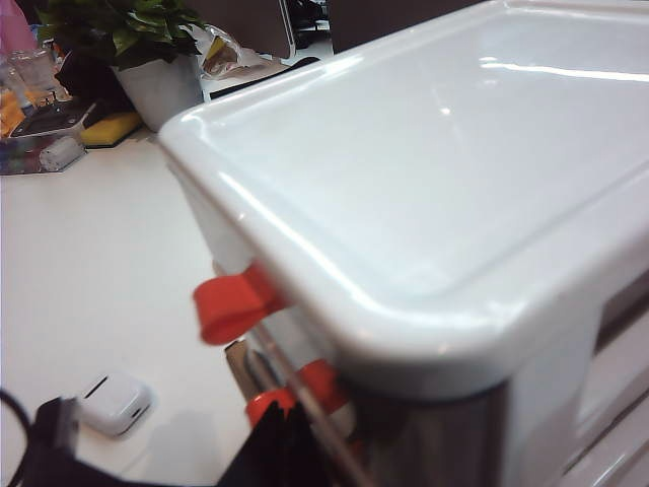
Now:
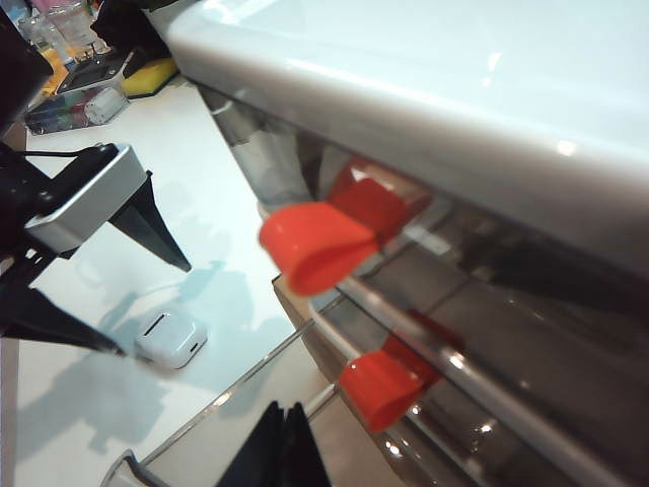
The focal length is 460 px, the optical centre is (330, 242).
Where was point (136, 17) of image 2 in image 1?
[102, 71]
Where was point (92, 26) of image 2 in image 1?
[56, 75]
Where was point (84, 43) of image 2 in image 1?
[44, 88]
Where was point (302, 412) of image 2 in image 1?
on the gripper
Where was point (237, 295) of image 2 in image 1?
[186, 358]
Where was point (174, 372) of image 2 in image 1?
[116, 439]
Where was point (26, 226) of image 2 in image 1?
out of view
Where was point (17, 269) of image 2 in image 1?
out of view
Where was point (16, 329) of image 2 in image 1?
out of view
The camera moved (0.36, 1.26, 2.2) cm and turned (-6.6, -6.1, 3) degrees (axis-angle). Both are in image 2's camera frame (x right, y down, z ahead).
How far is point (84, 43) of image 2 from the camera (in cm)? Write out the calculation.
In image 1: (44, 88)
Lens distortion: small
With the camera's turn undone = (44, 88) rotated by (6.6, 6.1, -3) degrees = (89, 52)
Shift in y = 52 - 43 = 9 px, too small to triangulate
Depth by eye: about 123.0 cm
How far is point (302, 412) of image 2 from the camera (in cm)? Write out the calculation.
In image 1: it moves with the camera, so can't triangulate
Depth by eye: about 9.0 cm
